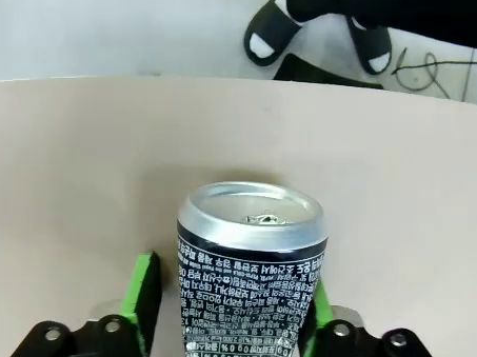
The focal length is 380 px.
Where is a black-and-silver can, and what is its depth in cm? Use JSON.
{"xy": [253, 238], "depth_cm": 10.5}
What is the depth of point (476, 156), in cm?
15.7
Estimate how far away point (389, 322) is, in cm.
17.8
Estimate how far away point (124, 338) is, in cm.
10.0
